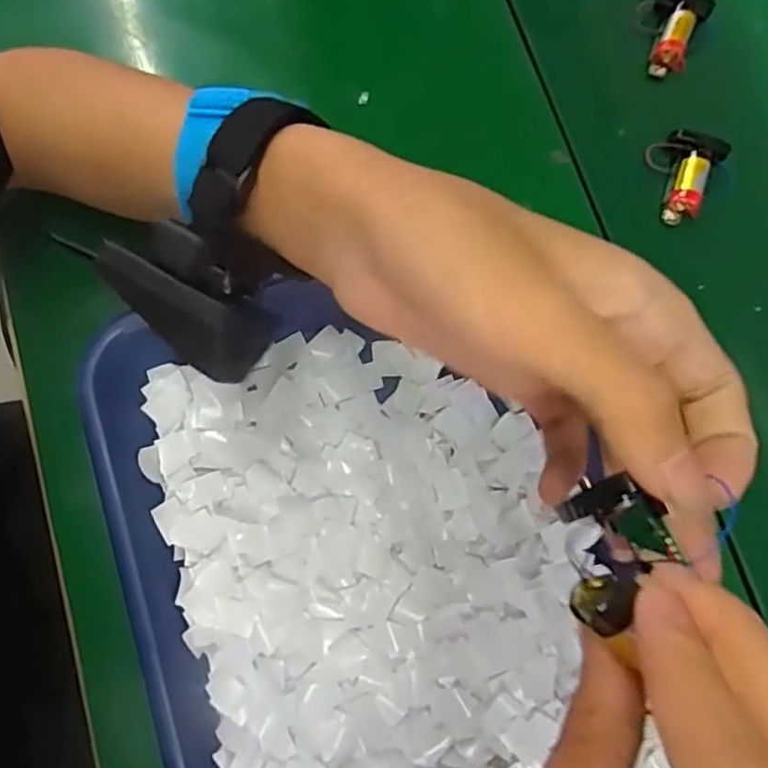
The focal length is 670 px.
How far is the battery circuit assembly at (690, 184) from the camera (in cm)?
39.2
